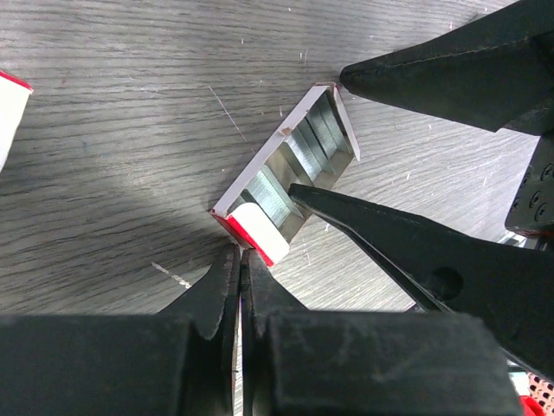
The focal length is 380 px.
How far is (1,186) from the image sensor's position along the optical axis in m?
0.085

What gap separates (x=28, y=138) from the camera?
0.284ft

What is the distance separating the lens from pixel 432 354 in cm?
3.3

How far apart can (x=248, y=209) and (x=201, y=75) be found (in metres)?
0.051

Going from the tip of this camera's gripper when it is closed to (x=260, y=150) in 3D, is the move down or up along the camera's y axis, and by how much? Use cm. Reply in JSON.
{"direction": "up", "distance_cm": 4.1}

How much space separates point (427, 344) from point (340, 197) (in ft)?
0.334

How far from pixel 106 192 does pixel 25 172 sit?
22 millimetres

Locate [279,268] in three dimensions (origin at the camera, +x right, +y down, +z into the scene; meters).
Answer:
(0.001, 0.028, 0.178)

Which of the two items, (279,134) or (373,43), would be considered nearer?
(279,134)

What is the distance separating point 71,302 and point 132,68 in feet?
0.234

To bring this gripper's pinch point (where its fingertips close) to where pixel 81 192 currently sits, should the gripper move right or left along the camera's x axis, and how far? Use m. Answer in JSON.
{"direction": "left", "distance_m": 0.038}

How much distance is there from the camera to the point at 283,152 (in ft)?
0.484

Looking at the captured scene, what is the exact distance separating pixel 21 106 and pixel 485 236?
0.456 meters

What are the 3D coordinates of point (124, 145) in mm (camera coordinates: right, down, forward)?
(-44, -18, 105)

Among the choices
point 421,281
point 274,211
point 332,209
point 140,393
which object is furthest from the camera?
point 274,211

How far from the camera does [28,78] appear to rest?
8.3 cm

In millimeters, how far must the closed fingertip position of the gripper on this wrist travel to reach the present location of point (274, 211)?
24

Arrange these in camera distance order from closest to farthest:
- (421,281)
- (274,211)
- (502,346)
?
(502,346), (421,281), (274,211)

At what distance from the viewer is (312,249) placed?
0.633 feet

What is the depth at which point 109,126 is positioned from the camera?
100 millimetres

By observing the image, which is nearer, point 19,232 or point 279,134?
point 19,232

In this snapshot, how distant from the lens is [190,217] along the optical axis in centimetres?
13.1

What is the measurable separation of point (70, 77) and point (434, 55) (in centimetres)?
11.1

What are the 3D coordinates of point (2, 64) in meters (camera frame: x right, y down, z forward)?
(-0.062, -0.032, 0.078)

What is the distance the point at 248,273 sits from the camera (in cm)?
10.9

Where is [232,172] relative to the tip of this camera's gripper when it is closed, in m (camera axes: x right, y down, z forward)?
(0.000, -0.032, -0.010)

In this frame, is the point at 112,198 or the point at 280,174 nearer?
the point at 112,198
